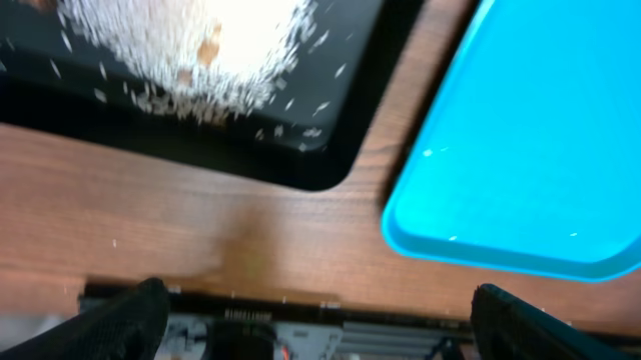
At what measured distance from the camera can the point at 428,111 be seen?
237 mm

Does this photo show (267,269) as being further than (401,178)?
Yes

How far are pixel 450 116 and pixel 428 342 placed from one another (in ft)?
0.953

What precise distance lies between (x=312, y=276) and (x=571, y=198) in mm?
252

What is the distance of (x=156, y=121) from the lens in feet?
0.714

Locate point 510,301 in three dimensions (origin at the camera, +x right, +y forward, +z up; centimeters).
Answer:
(4.6, 7.9, -3.0)

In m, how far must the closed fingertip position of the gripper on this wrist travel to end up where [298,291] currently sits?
0.254

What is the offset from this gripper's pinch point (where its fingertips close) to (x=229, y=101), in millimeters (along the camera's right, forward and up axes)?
(-60, 120, 86)

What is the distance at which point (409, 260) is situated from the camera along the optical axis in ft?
1.064

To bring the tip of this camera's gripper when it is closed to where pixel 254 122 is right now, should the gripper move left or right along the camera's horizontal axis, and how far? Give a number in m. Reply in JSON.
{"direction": "left", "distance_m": 0.045}

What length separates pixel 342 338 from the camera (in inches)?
14.50

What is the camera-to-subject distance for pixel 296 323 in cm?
32.2

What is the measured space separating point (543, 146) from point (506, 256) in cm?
12.5

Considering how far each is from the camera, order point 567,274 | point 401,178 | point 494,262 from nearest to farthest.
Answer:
point 401,178
point 494,262
point 567,274

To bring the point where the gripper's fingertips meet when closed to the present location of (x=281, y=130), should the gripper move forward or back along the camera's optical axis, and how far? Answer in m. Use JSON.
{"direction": "forward", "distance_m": 0.136}

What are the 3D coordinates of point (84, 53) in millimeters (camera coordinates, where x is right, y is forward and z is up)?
(-141, 191, 76)

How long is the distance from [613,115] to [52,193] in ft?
1.431

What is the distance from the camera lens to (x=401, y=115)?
23.7cm

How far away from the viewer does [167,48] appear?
0.193 metres

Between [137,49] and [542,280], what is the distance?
0.441 meters

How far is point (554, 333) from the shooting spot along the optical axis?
0.212ft

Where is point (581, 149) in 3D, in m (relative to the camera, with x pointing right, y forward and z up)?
(0.214, 0.265, 0.026)

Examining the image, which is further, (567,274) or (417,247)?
(567,274)

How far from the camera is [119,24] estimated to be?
184 mm

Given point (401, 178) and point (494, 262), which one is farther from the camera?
point (494, 262)

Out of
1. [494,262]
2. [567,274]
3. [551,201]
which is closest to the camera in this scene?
[551,201]

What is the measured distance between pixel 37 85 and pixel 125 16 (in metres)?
0.074
